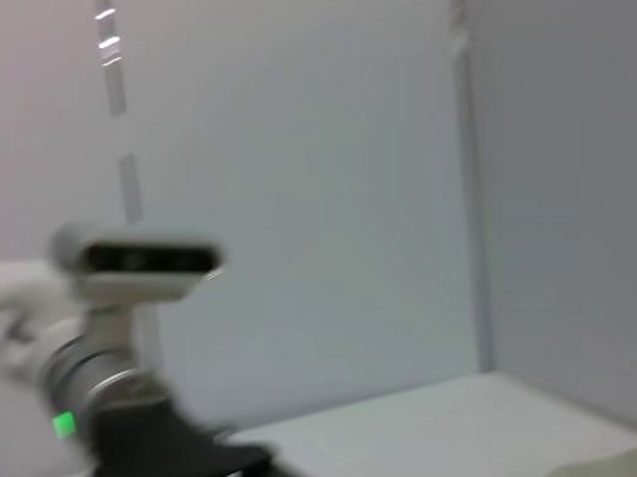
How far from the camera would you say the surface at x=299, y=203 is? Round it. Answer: ~0.88 m.
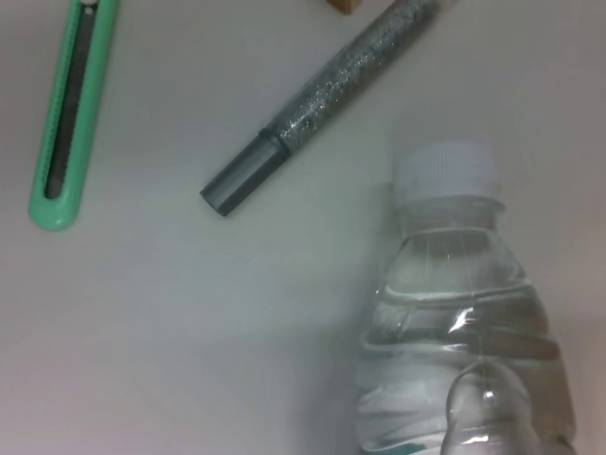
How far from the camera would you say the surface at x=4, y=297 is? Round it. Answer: ~0.20 m.
